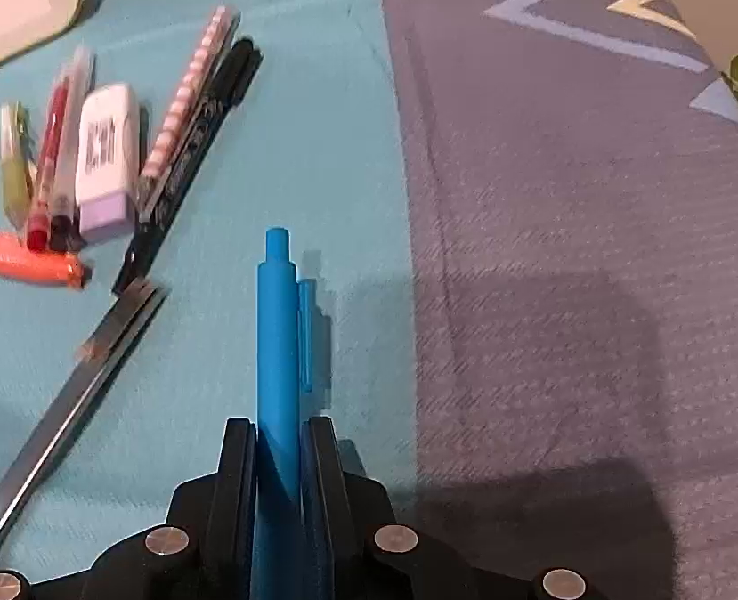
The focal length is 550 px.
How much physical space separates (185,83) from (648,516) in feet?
0.772

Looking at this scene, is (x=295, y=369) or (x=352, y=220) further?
(x=352, y=220)

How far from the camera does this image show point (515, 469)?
13.2cm

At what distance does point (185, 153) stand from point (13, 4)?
8.44 inches

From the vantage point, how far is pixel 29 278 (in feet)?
0.577

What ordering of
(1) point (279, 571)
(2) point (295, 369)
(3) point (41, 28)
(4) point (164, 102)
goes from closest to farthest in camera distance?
(1) point (279, 571) → (2) point (295, 369) → (4) point (164, 102) → (3) point (41, 28)

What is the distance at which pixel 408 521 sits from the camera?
12.8cm

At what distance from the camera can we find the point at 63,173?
189mm

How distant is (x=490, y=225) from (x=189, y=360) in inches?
4.05

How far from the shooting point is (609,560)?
116 mm

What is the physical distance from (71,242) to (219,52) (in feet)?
0.390

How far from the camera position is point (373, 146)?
195 mm

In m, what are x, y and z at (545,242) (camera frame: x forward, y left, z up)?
(0.167, -0.056, 0.018)

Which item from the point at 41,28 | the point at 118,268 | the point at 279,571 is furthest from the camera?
the point at 41,28

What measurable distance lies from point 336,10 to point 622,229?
0.572 ft

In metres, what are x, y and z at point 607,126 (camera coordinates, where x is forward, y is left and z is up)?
(0.189, -0.094, 0.064)

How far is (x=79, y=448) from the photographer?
0.474ft

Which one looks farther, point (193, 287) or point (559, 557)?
point (193, 287)

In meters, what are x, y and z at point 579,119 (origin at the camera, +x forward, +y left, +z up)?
(0.192, -0.083, 0.068)

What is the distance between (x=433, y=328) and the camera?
15.6cm

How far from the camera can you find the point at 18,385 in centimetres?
15.8

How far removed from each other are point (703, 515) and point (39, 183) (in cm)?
24.9

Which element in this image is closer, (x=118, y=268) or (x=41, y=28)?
(x=118, y=268)
